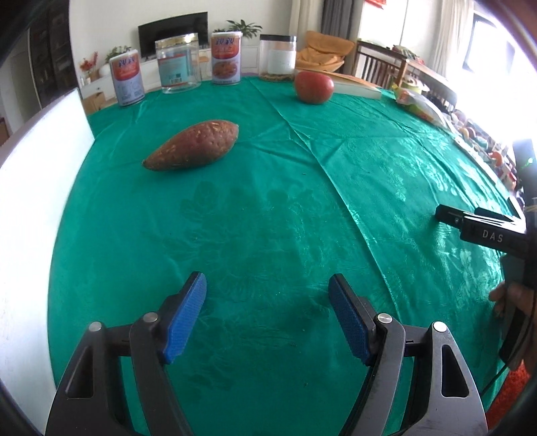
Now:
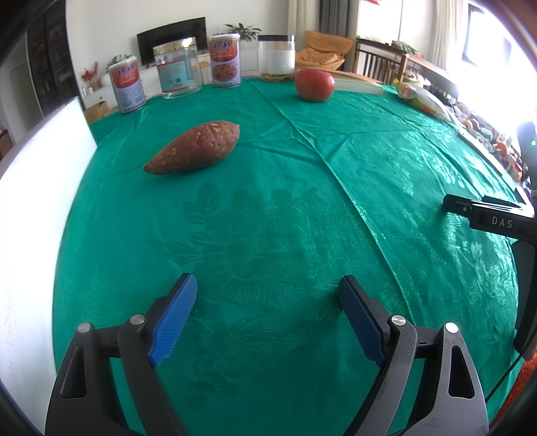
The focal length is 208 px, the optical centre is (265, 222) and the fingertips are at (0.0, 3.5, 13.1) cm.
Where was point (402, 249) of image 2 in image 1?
[392, 253]
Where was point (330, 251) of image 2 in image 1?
[323, 252]
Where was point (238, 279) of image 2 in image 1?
[234, 276]
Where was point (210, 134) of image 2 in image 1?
[210, 133]
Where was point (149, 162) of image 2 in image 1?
[148, 157]
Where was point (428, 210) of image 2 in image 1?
[419, 216]
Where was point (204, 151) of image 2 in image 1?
[203, 150]
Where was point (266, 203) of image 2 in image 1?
[262, 204]
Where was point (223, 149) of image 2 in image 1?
[221, 148]
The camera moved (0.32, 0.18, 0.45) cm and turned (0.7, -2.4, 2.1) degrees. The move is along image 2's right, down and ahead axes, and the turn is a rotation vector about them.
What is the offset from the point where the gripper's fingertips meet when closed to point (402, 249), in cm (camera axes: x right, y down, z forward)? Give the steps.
Same point in image 1: (392, 253)
Lens distortion: too large to triangulate
Estimated depth ≈ 13.1 cm
Right of the camera ≈ 10.3 cm
Down from the camera ≈ 2.1 cm
Offset = (right, down, depth) - fingertips = (10.3, 2.1, 13.1) - (0.0, 3.5, 13.1) = (10.3, -1.4, 0.0) cm
Between the fingers? no
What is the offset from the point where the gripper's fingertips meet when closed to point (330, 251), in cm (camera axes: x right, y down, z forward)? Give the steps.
Same point in image 1: (323, 252)
Lens distortion: small
With the camera's turn undone = (323, 252) rotated by (-0.7, 2.4, -2.1) degrees = (334, 253)
Disparity in x = 334 - 330 = 4 px, too small to triangulate
Estimated depth ≈ 13.3 cm
Right of the camera ≈ 4.3 cm
Down from the camera ≈ 1.9 cm
Offset = (right, down, depth) - fingertips = (4.3, 1.9, 13.3) - (0.0, 3.5, 13.1) = (4.3, -1.6, 0.2) cm
Between the fingers? maybe
